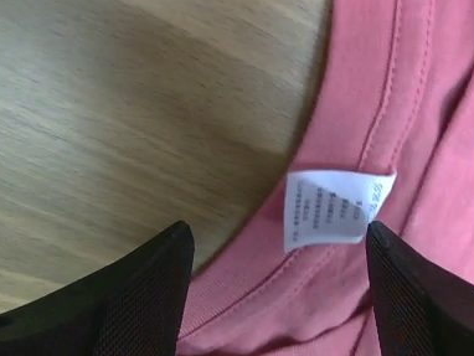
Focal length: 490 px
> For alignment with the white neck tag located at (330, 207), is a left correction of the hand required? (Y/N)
N
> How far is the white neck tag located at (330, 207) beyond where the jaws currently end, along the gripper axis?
0.3 inches
